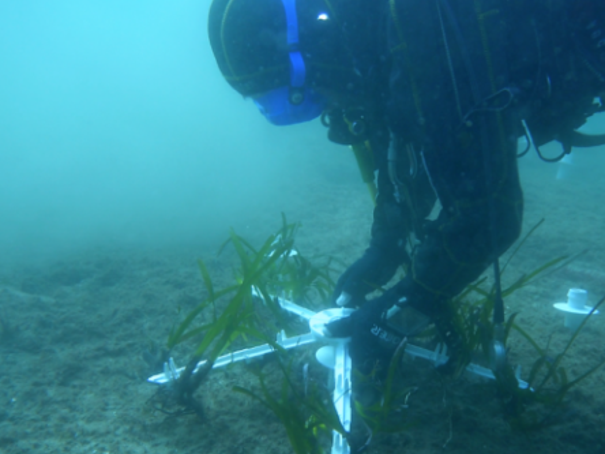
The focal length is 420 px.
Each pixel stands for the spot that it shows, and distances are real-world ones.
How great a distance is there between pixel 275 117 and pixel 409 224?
1.19 m

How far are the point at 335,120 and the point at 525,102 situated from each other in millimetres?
1027

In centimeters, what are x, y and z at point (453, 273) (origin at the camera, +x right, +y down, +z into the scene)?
(73, 22, 193)

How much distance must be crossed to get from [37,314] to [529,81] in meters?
4.02

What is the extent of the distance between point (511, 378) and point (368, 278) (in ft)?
3.59

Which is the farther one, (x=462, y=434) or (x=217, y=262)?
(x=217, y=262)

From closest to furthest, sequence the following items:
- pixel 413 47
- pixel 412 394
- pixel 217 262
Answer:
pixel 413 47 → pixel 412 394 → pixel 217 262

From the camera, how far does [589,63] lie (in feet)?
5.28

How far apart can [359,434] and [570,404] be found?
4.16 ft

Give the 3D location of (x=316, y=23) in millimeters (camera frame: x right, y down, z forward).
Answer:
(77, -962, 1952)

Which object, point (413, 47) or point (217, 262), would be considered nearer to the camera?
point (413, 47)

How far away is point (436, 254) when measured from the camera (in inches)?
76.8

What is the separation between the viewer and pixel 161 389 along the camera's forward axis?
262 centimetres

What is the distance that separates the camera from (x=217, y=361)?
2.58m

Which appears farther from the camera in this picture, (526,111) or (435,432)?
(435,432)

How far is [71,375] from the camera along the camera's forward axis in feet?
9.81

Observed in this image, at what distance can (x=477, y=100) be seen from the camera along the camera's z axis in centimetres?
154

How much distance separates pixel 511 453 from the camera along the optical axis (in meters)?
1.90

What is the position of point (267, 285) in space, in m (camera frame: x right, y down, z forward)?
(-0.24, 0.44, 3.22)

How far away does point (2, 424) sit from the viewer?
2594 millimetres

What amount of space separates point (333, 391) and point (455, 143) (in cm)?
134

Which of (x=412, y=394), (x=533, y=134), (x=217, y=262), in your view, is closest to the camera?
(x=533, y=134)

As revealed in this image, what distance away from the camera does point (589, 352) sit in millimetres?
2733
